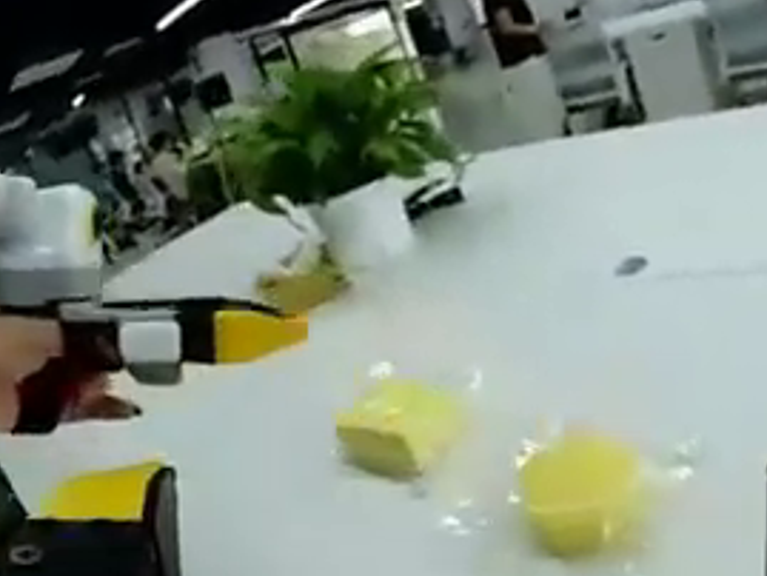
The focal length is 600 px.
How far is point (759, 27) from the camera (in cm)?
290.7
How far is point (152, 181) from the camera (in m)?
5.330
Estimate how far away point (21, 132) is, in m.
4.573
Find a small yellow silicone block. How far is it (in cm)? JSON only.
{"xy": [400, 426], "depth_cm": 44.4}
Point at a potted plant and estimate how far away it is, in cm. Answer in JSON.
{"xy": [326, 146], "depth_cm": 80.9}
